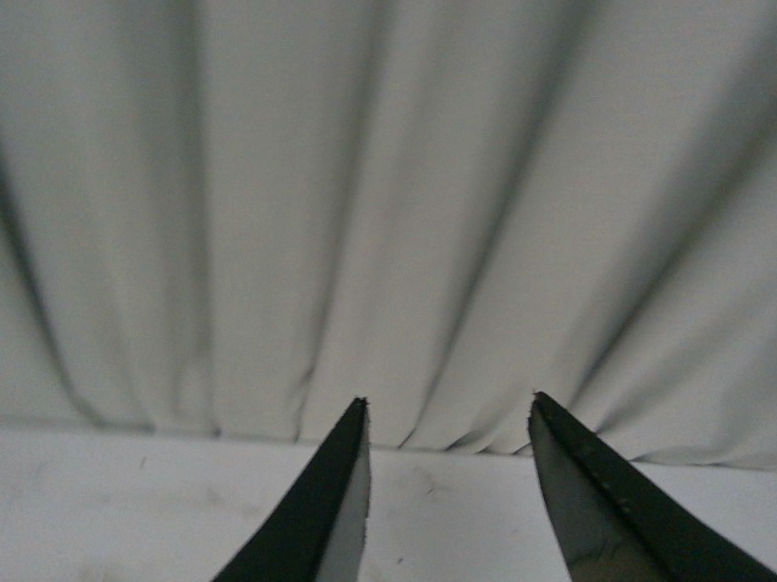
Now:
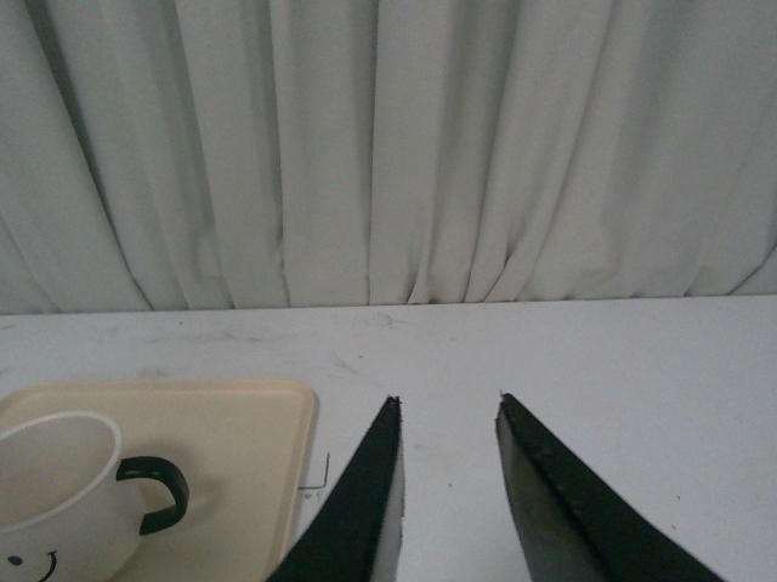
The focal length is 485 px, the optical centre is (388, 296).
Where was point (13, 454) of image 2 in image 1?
out of view
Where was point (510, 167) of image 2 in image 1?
[651, 348]
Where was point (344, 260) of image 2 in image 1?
[388, 410]
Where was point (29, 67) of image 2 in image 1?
out of view
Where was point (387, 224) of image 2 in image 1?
[463, 387]
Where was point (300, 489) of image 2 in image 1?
out of view
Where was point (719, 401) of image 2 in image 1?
out of view
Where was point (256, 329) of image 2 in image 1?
[253, 486]
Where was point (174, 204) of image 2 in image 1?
[158, 336]
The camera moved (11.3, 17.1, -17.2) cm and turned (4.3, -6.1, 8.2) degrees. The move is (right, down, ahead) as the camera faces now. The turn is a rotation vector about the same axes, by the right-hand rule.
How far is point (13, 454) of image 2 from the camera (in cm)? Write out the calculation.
Match in image 1: out of view, so can't triangulate
Depth ≈ 32.9 cm
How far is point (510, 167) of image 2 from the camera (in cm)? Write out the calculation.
Match in image 1: (651, 348)
Lens distortion: small
With the camera's turn undone = (651, 348) rotated by (-4.3, 6.1, -8.2) degrees = (733, 345)
Shift in x = 733 − 510 = 223 px
Pixels from centre = 733 − 388 = 345 px
Depth = (focal length × move right − pixels from centre × move ahead) / shift = (485 × 11.3 − 345 × (-17.2)) / 223 = (5480.5 − (-5934)) / 223 = 11414.5 / 223 = 51.2 cm
